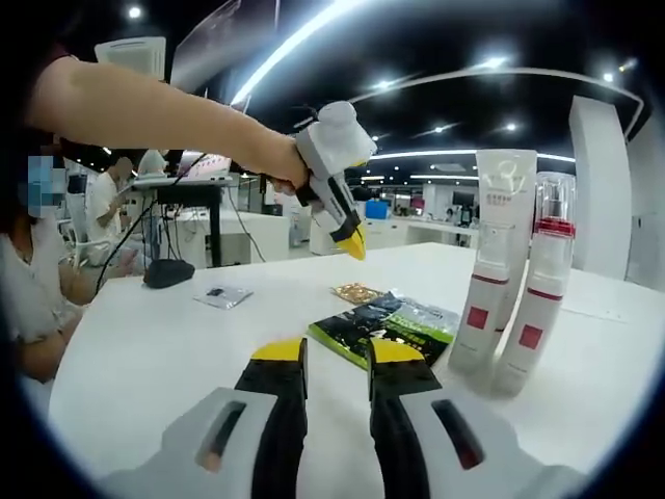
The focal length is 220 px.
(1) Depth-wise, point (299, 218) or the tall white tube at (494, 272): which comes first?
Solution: tall white tube at (494, 272)
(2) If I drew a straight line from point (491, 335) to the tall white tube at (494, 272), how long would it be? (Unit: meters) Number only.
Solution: 0.051
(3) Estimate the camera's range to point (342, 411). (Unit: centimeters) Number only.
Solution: 11.5
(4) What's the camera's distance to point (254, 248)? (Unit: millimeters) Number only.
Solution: 1858
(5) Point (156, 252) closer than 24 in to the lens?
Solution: no
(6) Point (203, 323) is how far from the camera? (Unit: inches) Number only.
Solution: 7.6
